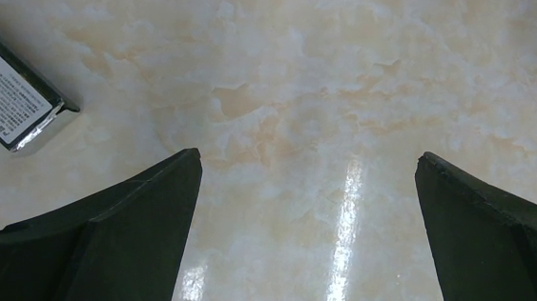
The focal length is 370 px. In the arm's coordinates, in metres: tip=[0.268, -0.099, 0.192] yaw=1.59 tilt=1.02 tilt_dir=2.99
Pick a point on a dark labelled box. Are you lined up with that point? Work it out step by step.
Dark labelled box: pixel (32, 110)
Spot straight below the gripper: (251, 161)
Error right in the image ≈ -0.151 m
Error up in the image ≈ 0.032 m
Image right, in the arm's axes = (cos(yaw), sin(yaw)) = (cos(1.59), sin(1.59)) = (-0.019, 1.000)
Image up, in the arm's axes = (-sin(yaw), cos(yaw)) = (-1.000, -0.019)
Move = error right * image right + error up * image up = -0.151 * (-0.019, 1.000) + 0.032 * (-1.000, -0.019) = (-0.029, -0.152) m
New position = tip + move = (0.268, -0.099) + (-0.029, -0.152) = (0.239, -0.251) m
Distance to move = sqrt((-0.029)^2 + (-0.152)^2) = 0.155 m
Lined up (within 0.02 m)? 0.155 >= 0.02, so no
